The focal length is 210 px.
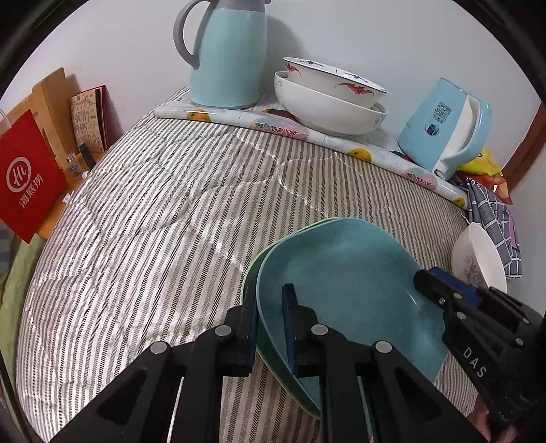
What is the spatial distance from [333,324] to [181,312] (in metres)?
0.113

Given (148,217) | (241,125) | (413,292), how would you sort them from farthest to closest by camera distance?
1. (241,125)
2. (148,217)
3. (413,292)

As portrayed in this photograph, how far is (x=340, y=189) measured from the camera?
0.789 feet

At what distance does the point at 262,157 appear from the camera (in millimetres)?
248

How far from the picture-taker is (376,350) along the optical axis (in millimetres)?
64

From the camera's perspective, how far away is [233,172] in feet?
0.736

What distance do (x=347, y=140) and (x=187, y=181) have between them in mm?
228

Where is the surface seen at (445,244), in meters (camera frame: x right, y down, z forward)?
(0.263, 0.011, 0.232)

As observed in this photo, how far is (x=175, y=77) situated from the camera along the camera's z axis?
350mm

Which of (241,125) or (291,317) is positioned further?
(241,125)

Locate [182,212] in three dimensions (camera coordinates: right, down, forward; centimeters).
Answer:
(-8.5, -2.4, 19.0)

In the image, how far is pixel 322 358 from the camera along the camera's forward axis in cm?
6.7

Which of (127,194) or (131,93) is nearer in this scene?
(127,194)

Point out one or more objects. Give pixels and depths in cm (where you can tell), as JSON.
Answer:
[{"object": "green plate", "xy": [252, 276]}, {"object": "teal squarish plate", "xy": [345, 290], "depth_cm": 14.1}]

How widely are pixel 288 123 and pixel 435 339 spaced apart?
30.5 centimetres

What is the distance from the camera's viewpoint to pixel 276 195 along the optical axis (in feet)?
0.713

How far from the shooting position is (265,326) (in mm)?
108

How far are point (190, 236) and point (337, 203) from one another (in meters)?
0.160
